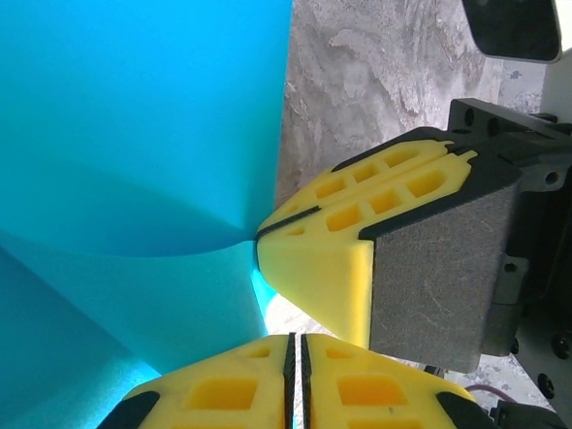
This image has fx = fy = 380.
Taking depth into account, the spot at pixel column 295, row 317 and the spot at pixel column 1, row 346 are 104 mm apart.
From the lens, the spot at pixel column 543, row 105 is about 122 mm away.
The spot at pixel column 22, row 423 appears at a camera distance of 73 mm.
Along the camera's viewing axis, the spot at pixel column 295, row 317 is 155 mm out.
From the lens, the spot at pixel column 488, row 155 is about 97 mm away.
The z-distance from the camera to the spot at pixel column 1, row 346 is 68 mm.
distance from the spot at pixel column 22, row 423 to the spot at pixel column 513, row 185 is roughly 111 mm
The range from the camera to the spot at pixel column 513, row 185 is 83 mm.
